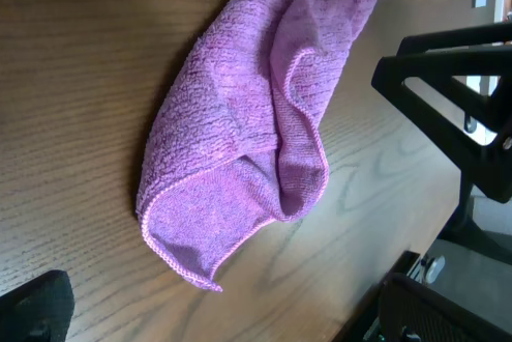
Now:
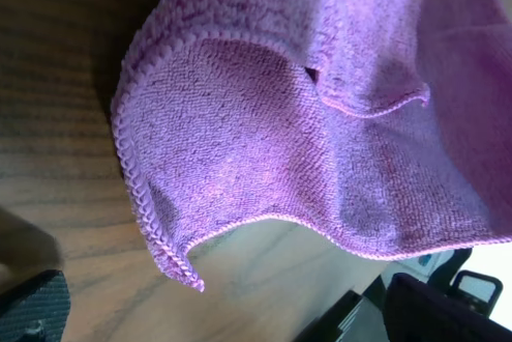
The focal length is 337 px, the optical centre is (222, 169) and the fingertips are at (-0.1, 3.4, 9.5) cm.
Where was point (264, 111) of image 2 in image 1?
[219, 178]
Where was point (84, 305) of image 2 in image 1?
[158, 322]
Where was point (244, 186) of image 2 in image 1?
[232, 219]
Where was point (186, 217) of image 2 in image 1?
[204, 252]
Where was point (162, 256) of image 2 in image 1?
[192, 282]
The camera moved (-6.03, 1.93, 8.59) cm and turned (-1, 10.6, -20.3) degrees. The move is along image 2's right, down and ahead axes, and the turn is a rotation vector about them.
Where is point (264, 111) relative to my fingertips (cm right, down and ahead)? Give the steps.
Match in image 1: (219, 178)
Lens distortion: small
With the camera's turn undone = (219, 178) rotated by (1, -10.6, 20.3) degrees = (155, 160)
Disparity in x = 155 - 264 = -109 px
Pixels from centre = 155 - 222 = -67 px
Depth = (focal length * move right - pixels from centre * move ahead) / disparity = (337 * (-6.03) - (-67) * 8.59) / (-109) = (-2032.11 - (-575.53)) / (-109) = -1456.58 / (-109) = 13.4 cm
Right of the camera = (x - centre x) * depth / focal length = (264 - 222) * 13.4 / 337 = 1.7 cm
Down from the camera = (y - centre y) * depth / focal length = (111 - 169) * 13.4 / 337 = -2.3 cm
Offset = (right, down, depth) - fingertips = (1.7, -2.3, 13.4) - (-0.1, 3.4, 9.5) = (1.8, -5.7, 3.9) cm
Between the fingers? no
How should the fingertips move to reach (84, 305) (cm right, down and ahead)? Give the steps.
Match in image 1: (158, 322)
Lens distortion: small
With the camera's turn undone = (158, 322) rotated by (1, -10.6, 20.3) degrees = (40, 280)
Disparity in x = 40 - 84 = -44 px
Pixels from centre = 40 - 222 = -182 px
Depth = (focal length * move right - pixels from centre * move ahead) / disparity = (337 * (-6.03) - (-182) * 8.59) / (-44) = (-2032.11 - (-1563.38)) / (-44) = -468.73 / (-44) = 10.7 cm
Right of the camera = (x - centre x) * depth / focal length = (84 - 222) * 10.7 / 337 = -4.4 cm
Down from the camera = (y - centre y) * depth / focal length = (305 - 169) * 10.7 / 337 = 4.3 cm
Offset = (right, down, depth) - fingertips = (-4.4, 4.3, 10.7) - (-0.1, 3.4, 9.5) = (-4.3, 0.9, 1.2) cm
Between the fingers? maybe
